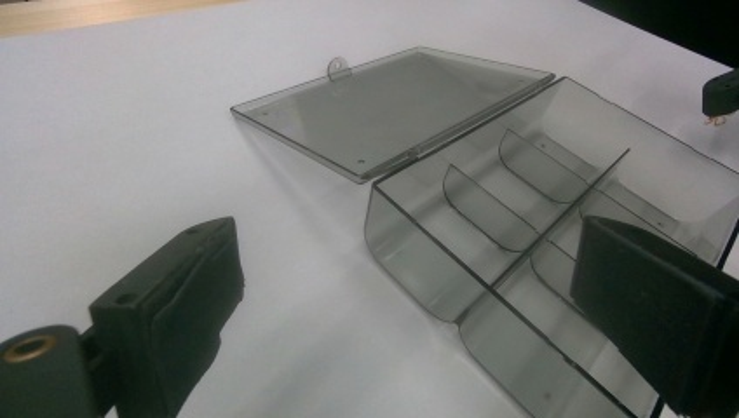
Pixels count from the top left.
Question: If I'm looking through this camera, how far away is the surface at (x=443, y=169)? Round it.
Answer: About 8 inches

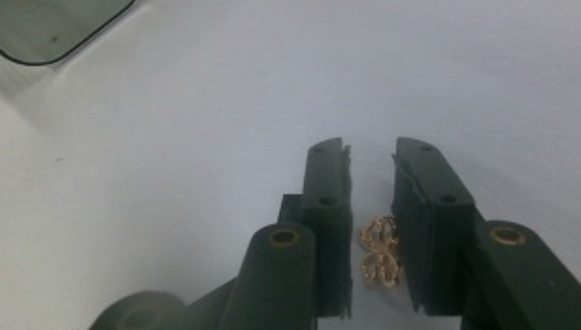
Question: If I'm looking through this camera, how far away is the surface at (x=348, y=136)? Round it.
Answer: About 5 inches

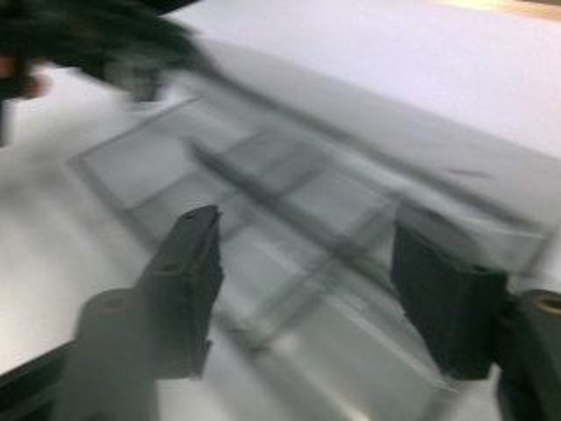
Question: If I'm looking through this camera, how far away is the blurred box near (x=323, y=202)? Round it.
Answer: About 8 inches

